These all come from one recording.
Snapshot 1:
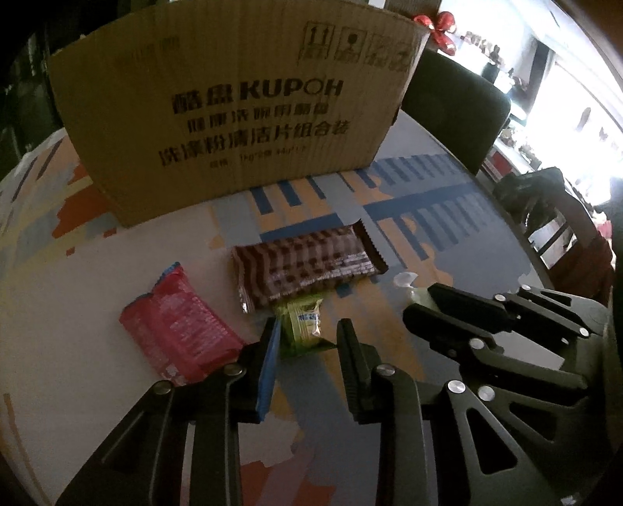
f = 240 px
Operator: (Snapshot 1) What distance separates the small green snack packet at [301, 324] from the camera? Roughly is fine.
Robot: 5 inches
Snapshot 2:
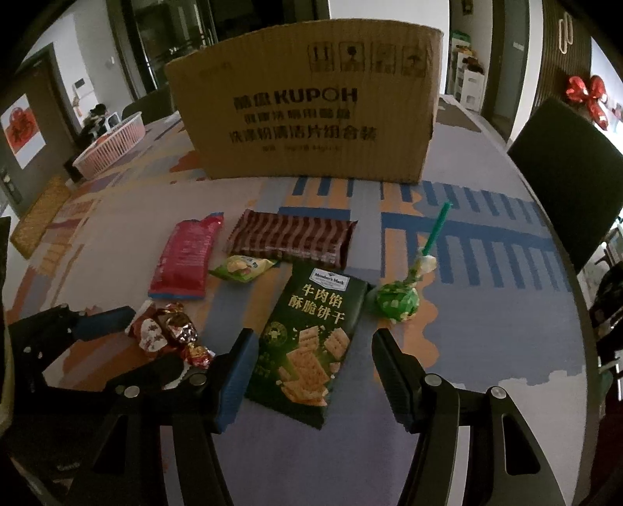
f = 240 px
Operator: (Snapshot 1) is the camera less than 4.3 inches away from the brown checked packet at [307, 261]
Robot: No
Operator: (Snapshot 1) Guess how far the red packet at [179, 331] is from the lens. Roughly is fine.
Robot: 4 inches
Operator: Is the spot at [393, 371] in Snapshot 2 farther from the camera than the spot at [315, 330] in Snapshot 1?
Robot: No
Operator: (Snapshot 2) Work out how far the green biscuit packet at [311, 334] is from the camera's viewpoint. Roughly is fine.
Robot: 5 inches
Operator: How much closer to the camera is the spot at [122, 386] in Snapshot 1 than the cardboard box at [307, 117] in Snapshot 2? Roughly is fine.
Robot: 3 inches
